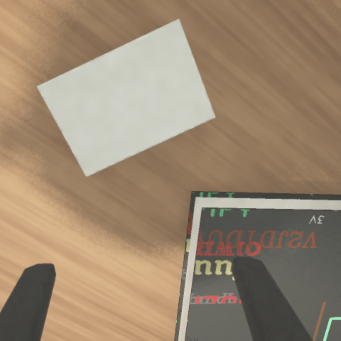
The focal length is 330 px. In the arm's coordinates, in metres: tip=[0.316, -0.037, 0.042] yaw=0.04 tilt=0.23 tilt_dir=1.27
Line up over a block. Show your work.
Block: at (129, 99)
Going straight down, the gripper lands at: (132, 198)
Gap right in the image ≈ -0.001 m
Gap up in the image ≈ 0.037 m
Image right, in the arm's axes = (cos(yaw), sin(yaw)) = (cos(0.04), sin(0.04)) = (0.999, 0.040)
Image up, in the arm's axes = (-sin(yaw), cos(yaw)) = (-0.040, 0.999)
Move = gap right * image right + gap up * image up = -0.001 * (0.999, 0.040) + 0.037 * (-0.040, 0.999) = (-0.002, 0.037) m
Target = tip + move = (0.316, -0.037) + (-0.002, 0.037) = (0.314, 0.000) m
Distance to move = sqrt((-0.002)^2 + 0.037^2) = 0.037 m
Lined up already (within 0.02 m)? 0.037 >= 0.02, so no
